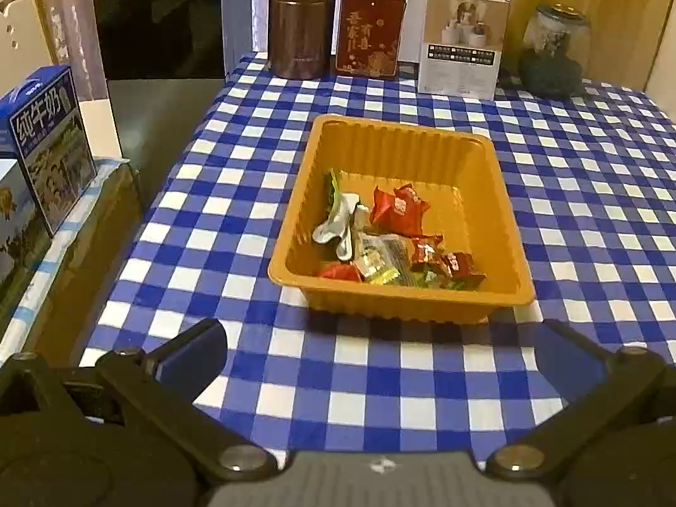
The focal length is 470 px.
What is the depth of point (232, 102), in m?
0.708
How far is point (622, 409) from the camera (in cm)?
6.9
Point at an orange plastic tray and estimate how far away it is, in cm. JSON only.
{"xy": [452, 169], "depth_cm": 58.6}
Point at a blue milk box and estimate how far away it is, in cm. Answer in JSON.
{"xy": [34, 126], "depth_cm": 70.7}
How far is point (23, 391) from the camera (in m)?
0.070
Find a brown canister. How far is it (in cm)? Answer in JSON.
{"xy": [301, 0], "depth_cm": 71.3}
